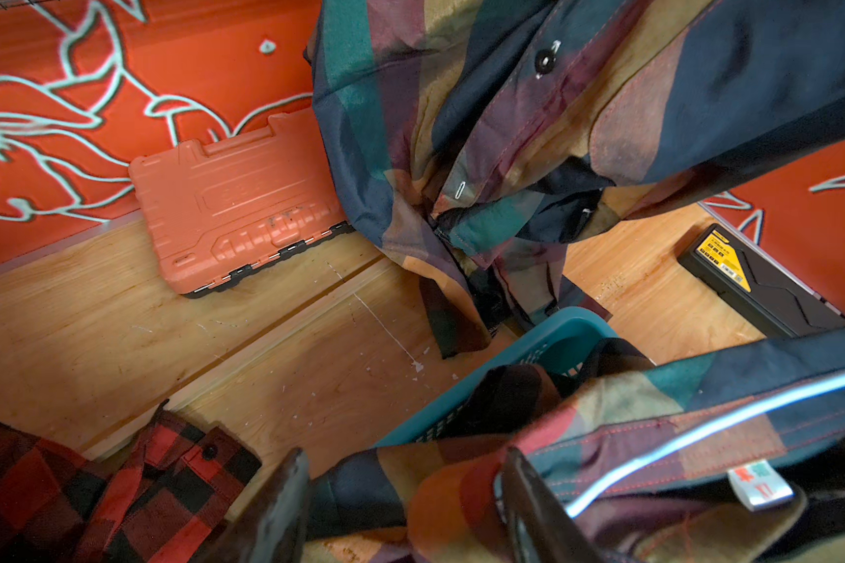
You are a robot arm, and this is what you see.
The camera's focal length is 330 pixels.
<question>Can you tell which is nearer the fingertips, the orange case near (237, 205) or the little white label near (757, 489)?
1: the orange case
2: the little white label</question>
<answer>2</answer>
